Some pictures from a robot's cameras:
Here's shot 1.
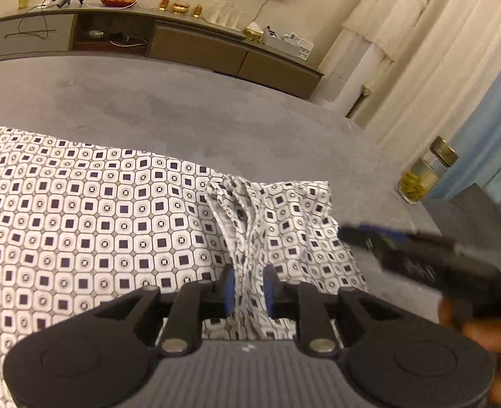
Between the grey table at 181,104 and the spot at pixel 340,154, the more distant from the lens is the spot at pixel 340,154.
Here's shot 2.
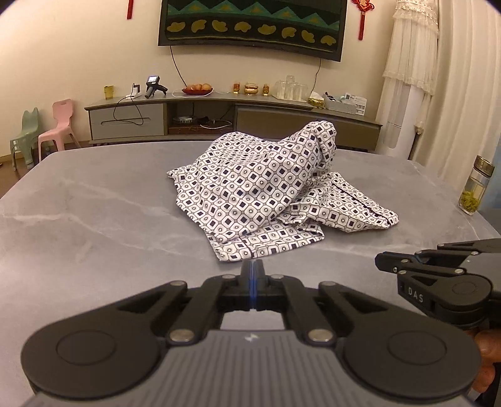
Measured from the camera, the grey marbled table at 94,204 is 33.0 centimetres away.
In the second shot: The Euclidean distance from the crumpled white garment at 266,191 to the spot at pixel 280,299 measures 25.3 centimetres.
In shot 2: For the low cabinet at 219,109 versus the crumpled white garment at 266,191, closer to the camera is the crumpled white garment.
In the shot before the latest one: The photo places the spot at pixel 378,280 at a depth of 25.7 centimetres.
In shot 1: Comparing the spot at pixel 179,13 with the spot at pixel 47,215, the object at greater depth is the spot at pixel 179,13.
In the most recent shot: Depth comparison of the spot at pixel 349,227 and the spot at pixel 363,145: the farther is the spot at pixel 363,145.
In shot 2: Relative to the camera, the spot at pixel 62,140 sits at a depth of 130.1 centimetres.
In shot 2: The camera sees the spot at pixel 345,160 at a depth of 59.9 centimetres.
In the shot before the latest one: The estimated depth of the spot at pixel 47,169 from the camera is 16.1 centimetres.
